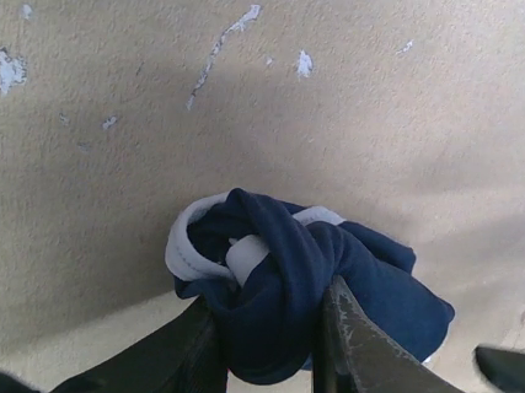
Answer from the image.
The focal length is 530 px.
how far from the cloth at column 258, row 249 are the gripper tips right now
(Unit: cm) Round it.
2 centimeters.

